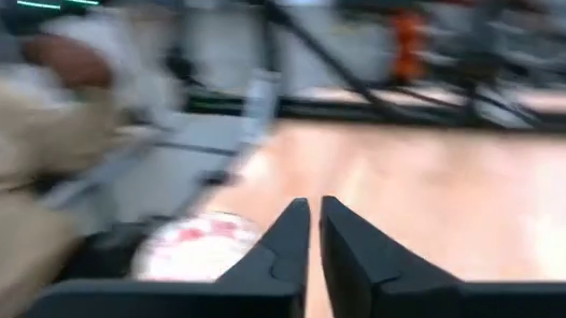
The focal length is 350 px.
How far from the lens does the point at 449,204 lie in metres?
0.469

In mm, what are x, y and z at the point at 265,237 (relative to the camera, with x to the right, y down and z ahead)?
(-4, 17, 76)

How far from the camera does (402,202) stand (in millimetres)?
484

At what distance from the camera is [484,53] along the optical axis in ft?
1.761

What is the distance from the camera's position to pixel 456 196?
0.482m

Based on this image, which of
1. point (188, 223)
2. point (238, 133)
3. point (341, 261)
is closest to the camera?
point (341, 261)

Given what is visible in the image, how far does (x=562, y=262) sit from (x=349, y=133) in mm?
395

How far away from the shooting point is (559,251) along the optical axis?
1.241 feet

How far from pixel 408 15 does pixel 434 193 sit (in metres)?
0.276

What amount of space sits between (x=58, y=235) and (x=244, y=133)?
1.285 ft

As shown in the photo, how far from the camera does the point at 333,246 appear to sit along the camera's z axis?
3.32 inches

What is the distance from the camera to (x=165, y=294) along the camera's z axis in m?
0.034

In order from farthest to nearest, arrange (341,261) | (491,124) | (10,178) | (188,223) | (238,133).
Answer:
(238,133) → (491,124) → (10,178) → (188,223) → (341,261)

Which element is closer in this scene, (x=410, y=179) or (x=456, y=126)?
(x=410, y=179)

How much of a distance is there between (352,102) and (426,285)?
2.387 feet

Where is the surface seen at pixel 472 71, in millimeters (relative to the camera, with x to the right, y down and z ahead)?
(305, -141, 556)

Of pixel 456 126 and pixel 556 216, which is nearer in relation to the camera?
pixel 556 216

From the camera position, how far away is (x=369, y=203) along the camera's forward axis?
49.3 cm

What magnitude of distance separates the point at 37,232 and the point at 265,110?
0.466m

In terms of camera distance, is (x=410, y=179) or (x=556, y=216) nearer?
(x=556, y=216)

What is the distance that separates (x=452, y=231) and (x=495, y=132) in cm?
29.2

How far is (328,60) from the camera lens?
0.674m

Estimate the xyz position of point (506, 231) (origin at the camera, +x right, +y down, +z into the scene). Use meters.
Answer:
(0.265, 0.086, 0.413)
